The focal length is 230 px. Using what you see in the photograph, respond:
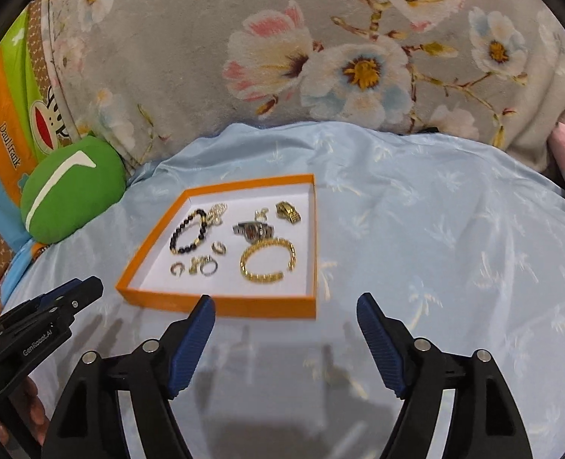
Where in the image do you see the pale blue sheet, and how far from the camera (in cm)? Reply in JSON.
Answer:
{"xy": [417, 219], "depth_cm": 25.1}

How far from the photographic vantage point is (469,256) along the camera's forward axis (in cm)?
18.9

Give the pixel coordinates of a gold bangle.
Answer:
(269, 260)

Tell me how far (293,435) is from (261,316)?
0.333ft

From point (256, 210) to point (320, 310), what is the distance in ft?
0.593

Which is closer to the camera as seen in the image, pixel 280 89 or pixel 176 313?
pixel 176 313

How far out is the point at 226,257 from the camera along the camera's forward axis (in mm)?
257

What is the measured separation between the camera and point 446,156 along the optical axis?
1.036 ft

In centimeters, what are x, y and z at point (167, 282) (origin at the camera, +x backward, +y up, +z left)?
(-24.0, -5.9, 13.1)

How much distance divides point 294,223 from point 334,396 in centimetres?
20.2

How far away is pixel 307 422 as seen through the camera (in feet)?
0.375

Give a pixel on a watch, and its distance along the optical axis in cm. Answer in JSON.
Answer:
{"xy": [253, 230], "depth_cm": 26.7}

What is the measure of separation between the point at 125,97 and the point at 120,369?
58.9 cm

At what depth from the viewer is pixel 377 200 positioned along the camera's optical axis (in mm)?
287

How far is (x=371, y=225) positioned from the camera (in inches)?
10.14

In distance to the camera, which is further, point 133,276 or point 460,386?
point 133,276

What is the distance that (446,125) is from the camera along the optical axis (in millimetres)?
373

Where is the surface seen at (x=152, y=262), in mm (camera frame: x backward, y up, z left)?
(-264, -41, 166)

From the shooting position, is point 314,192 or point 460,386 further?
point 314,192

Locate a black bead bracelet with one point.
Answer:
(189, 232)

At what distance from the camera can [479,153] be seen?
327 mm
